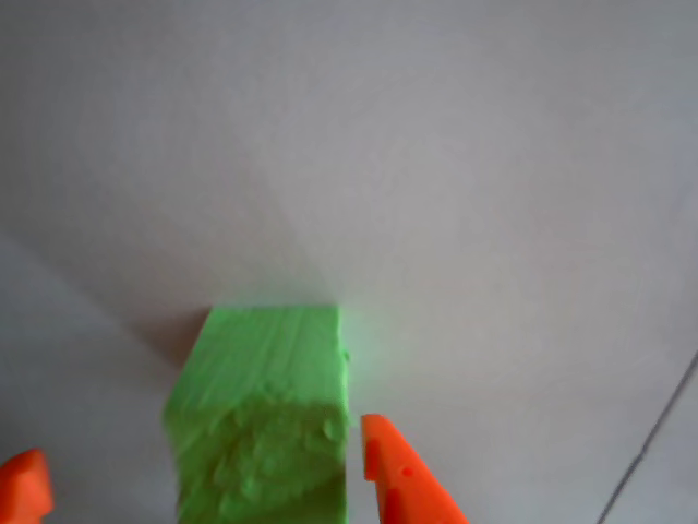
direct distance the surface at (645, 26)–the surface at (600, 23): 0.3 in
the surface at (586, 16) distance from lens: 2.1 in
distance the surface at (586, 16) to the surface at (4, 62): 3.6 in
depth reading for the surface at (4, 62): 2.4 in
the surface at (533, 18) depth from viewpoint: 2.1 in
